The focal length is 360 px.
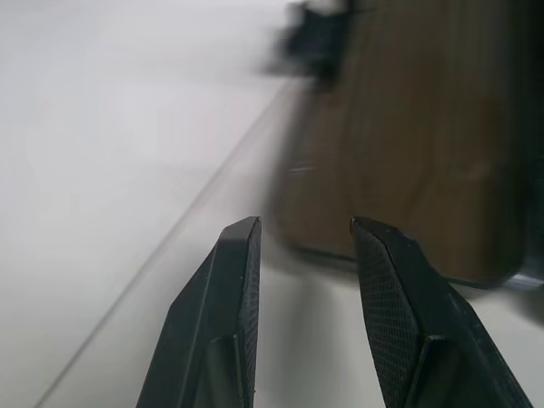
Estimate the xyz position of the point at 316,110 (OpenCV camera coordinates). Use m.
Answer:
(0.018, -0.038, 0.146)

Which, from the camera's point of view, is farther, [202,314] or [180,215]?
[180,215]

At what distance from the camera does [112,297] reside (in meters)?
0.133

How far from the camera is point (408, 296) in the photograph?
0.064 meters

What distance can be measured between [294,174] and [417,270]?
0.079 m

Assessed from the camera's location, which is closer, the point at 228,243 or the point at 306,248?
the point at 228,243

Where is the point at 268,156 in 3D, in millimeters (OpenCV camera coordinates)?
(-1, -19, 147)

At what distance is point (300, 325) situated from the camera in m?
0.111

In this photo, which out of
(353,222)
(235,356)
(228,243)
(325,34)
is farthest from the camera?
(325,34)

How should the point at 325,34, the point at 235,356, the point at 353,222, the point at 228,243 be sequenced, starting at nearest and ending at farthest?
the point at 235,356, the point at 228,243, the point at 353,222, the point at 325,34

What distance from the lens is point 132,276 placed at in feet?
0.446

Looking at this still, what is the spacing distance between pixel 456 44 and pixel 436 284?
14.3 cm

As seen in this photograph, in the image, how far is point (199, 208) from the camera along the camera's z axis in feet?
0.471

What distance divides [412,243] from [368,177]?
0.226ft

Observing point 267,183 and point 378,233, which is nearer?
point 378,233

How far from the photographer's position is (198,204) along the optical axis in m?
0.144

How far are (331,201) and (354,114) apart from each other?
0.147ft

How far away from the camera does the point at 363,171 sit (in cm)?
14.6

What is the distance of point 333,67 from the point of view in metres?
0.151

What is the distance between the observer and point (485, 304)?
11.9cm

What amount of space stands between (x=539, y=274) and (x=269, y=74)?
0.133 metres

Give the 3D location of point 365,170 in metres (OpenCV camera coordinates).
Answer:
(0.038, -0.014, 0.146)

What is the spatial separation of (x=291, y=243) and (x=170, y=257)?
0.156 ft
